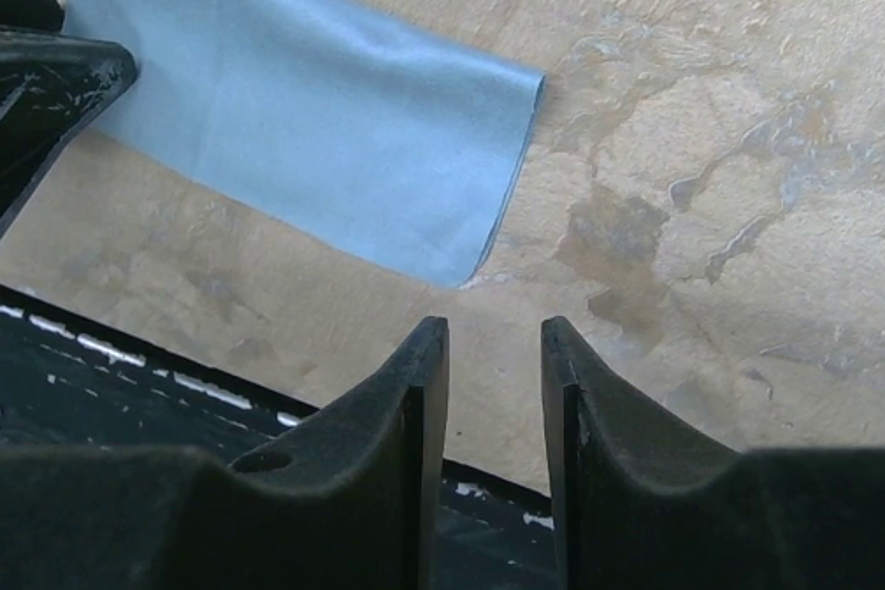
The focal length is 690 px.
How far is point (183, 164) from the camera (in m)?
0.205
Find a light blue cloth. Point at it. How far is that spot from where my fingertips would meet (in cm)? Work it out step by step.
Where the fingertips would meet: at (494, 332), depth ≈ 15.0 cm
Light blue cloth: at (376, 134), depth ≈ 18.7 cm
Forward = object depth - fingertip depth = 18.7 - 15.0 = 3.7 cm
Right of the fingertips ≈ -3.2 cm
Down from the fingertips ≈ -5.0 cm
Total distance = sqrt(forward^2 + right^2 + down^2) = sqrt(3.7^2 + (-3.2)^2 + (-5.0)^2) = 7.0 cm
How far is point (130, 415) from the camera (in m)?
0.237
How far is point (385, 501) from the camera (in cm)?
7.2
